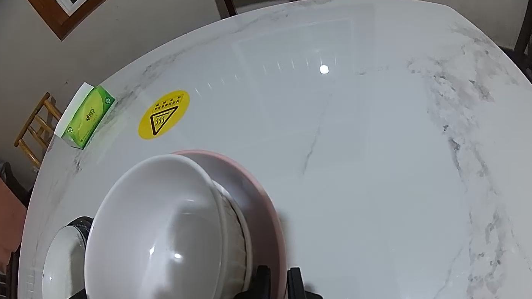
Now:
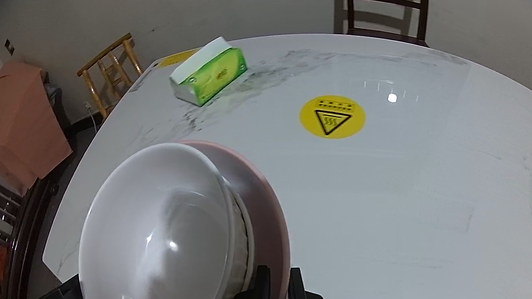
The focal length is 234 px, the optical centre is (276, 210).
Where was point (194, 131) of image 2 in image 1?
[77, 173]
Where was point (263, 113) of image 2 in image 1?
[116, 137]
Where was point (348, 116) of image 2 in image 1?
[175, 108]
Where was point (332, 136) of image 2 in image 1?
[159, 134]
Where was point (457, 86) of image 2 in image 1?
[311, 24]
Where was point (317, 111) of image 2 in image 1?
[152, 116]
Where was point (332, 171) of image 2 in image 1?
hidden
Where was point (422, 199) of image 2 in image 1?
[238, 159]
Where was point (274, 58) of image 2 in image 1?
[134, 79]
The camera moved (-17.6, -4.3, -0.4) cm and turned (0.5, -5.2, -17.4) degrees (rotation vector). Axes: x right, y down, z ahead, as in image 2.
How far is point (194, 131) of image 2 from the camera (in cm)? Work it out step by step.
In image 1: (77, 173)
Lens distortion: too large to triangulate
Estimated depth ≈ 36.5 cm
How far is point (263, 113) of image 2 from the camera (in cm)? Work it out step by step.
In image 1: (116, 137)
Lens distortion: too large to triangulate
Estimated depth ≈ 34.9 cm
